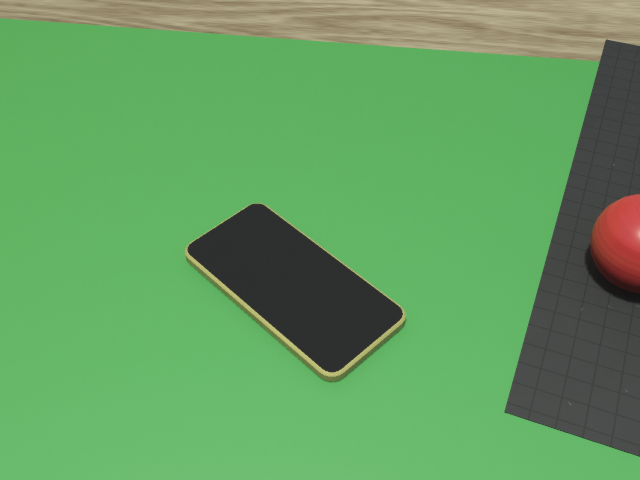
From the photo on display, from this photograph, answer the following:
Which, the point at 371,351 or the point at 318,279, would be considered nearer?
the point at 371,351

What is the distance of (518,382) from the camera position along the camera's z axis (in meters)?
0.464

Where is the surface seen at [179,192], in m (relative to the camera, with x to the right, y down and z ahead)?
(-0.105, -0.035, 0.580)

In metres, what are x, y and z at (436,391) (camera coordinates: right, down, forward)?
(0.069, 0.090, 0.460)

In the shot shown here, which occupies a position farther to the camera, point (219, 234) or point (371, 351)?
point (219, 234)

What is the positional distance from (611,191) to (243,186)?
10.78 inches

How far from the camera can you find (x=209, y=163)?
1.977ft

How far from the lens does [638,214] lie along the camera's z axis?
478 mm

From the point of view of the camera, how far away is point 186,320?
0.498m

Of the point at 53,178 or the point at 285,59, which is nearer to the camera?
the point at 53,178

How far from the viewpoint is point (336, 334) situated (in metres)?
0.479

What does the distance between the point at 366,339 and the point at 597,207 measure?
0.695ft

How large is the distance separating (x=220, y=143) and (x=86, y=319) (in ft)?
0.620

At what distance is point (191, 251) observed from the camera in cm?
52.8

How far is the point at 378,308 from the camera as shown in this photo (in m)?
0.493

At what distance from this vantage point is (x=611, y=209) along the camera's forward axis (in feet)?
1.619

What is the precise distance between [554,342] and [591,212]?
0.410ft
